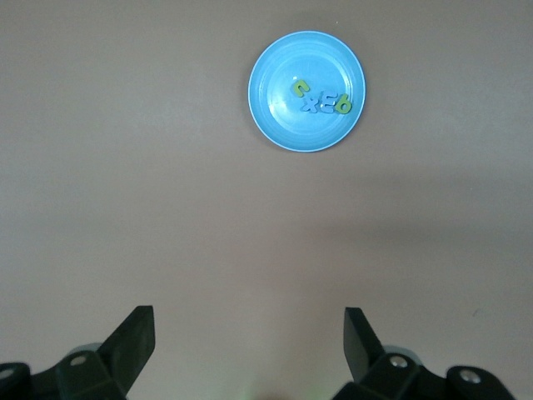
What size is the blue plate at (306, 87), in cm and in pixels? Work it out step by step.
True size ≈ 19.9 cm
Opposite edges: (306, 31), (306, 151)
Apparent size = 151 - 31 = 120 px
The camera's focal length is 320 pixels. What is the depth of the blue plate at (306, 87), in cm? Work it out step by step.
Distance from the camera = focal length × true size / apparent size = 320 × 19.9 / 120 = 53.1 cm
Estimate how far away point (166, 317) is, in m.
0.678
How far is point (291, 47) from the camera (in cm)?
55.0
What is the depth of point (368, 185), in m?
0.595
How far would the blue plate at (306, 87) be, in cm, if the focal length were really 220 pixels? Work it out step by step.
Distance from the camera = focal length × true size / apparent size = 220 × 19.9 / 120 = 36.5 cm
